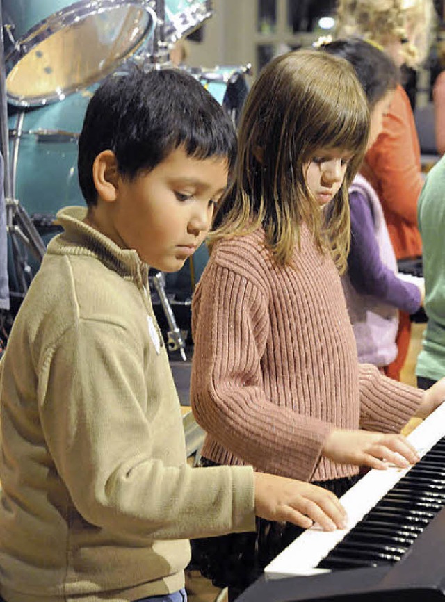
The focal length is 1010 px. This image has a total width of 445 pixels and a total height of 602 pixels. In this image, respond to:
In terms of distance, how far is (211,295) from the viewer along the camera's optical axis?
4.76 ft

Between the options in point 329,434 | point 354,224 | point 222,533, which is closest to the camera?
point 222,533

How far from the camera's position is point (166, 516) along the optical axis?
1.06m

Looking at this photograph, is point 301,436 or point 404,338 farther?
point 404,338

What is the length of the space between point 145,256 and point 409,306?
144 cm

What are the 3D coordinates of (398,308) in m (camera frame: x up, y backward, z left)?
(-0.02, -2.50, -0.43)

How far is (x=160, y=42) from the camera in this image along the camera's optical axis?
144 inches

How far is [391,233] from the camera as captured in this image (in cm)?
316

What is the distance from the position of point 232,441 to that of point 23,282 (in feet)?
7.78

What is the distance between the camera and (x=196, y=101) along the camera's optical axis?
45.7 inches

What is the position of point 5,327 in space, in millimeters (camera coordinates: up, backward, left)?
(-89, -3473, 741)

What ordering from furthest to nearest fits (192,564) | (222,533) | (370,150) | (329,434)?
(370,150) > (192,564) > (329,434) > (222,533)

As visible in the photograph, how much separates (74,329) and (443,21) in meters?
7.66

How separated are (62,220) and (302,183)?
0.49 meters

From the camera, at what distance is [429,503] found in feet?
3.99

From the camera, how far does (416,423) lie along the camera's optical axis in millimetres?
3625

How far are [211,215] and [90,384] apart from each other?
26cm

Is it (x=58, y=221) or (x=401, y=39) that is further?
(x=401, y=39)

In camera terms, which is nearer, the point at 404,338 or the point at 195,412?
the point at 195,412

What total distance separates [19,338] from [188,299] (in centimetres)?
281

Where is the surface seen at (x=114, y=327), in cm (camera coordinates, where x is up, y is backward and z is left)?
(-3, -106, 11)

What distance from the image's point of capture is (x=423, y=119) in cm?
702

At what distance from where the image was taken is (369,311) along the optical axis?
8.11ft
